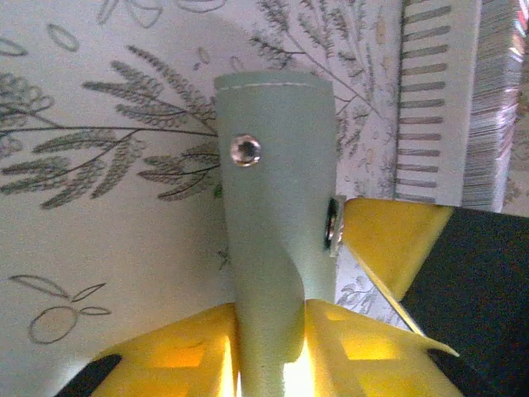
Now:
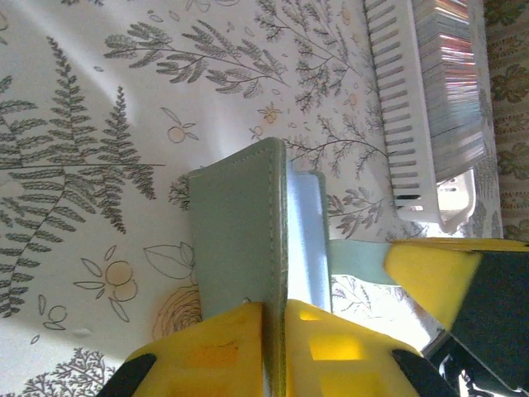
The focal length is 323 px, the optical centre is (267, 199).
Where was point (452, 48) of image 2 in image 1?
[509, 103]
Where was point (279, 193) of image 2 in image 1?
moved
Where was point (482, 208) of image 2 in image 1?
hidden
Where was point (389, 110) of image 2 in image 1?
[408, 167]
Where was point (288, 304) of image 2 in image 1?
on the gripper
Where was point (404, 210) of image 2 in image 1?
hidden
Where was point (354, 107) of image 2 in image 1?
[369, 167]
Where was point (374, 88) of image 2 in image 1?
[394, 133]
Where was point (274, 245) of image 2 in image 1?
moved
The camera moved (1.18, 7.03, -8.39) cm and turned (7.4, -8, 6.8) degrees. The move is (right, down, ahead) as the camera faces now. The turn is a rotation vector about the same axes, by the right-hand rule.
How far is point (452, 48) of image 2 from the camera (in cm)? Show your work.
In image 1: (509, 103)
Lens distortion: small
With the camera's turn undone = (509, 103) rotated by (-7.4, 8, -6.8) degrees = (564, 105)
Parallax in x = 564 − 452 = 112 px
Pixels from centre = 564 − 267 = 297 px
Depth = (focal length × move right − pixels from centre × move ahead) ÷ parallax = (323 × 1.18 − 297 × (-8.39)) ÷ 112 = (381.14 − (-2491.83)) ÷ 112 = 2872.97 ÷ 112 = 25.7 cm
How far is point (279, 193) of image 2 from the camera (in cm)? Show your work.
In image 1: it moved, so can't triangulate
Depth ≈ 8.4 cm
